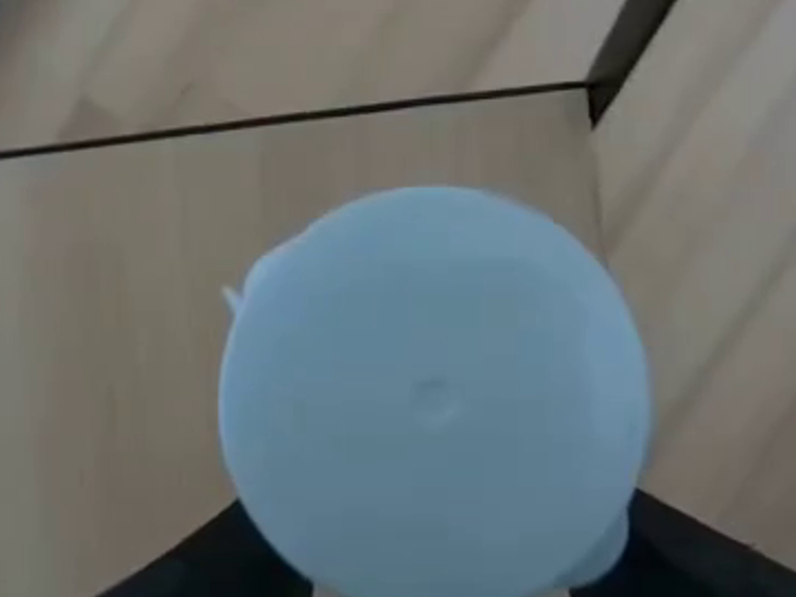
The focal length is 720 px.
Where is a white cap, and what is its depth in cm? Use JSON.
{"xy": [437, 397], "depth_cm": 6.6}
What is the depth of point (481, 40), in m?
0.192
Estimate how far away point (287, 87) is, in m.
0.194
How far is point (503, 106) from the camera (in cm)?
14.7
